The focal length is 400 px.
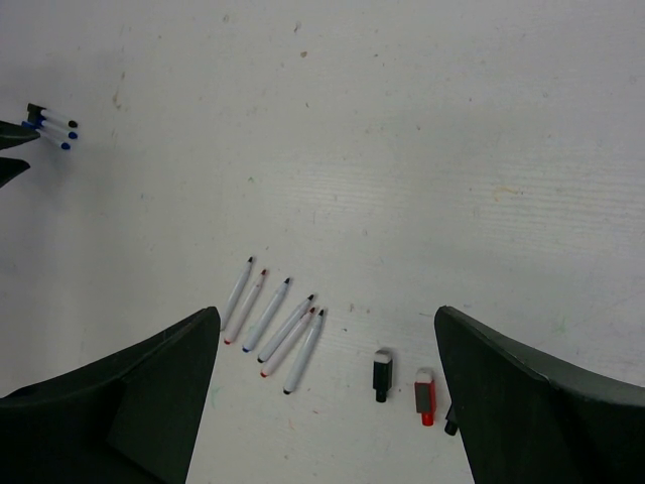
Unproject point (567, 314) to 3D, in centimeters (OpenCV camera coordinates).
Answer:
(16.1, 4.5, 26.6)

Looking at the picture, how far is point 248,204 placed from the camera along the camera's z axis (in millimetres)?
387

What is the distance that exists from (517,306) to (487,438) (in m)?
0.202

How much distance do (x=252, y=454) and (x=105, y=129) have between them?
1.373 feet

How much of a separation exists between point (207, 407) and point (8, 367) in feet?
1.334

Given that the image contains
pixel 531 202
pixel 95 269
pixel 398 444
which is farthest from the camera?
pixel 95 269

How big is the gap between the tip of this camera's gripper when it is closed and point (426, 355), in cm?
18.9

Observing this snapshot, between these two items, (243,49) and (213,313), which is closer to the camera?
(213,313)

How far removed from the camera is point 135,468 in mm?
84

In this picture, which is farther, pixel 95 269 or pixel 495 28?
pixel 95 269

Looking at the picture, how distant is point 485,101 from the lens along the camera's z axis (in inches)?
11.36

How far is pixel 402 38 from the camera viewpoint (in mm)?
317

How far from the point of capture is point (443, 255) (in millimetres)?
303

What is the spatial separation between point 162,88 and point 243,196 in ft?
0.568

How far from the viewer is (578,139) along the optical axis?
26.2 centimetres

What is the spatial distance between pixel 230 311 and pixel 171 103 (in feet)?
0.783

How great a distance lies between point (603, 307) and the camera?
10.10 inches

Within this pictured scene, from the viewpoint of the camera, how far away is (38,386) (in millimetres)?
78

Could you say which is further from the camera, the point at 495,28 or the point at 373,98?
the point at 373,98

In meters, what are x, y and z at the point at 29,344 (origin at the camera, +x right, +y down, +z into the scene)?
(-0.440, 0.140, 0.572)

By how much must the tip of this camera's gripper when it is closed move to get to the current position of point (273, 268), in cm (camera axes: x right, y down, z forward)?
(-5.2, 0.1, 22.5)

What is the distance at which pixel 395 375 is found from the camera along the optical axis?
1.053ft

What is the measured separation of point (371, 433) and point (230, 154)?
0.955 ft

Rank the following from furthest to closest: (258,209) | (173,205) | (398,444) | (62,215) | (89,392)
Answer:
1. (62,215)
2. (173,205)
3. (258,209)
4. (398,444)
5. (89,392)

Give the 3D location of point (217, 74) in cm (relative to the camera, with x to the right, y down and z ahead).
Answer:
(-11.7, -17.9, 40.6)

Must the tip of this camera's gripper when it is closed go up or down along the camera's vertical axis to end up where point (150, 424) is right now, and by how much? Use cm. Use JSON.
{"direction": "down", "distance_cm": 2.3}

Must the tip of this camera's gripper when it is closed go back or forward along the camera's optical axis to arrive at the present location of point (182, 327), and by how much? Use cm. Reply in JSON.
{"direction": "back", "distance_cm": 3.3}
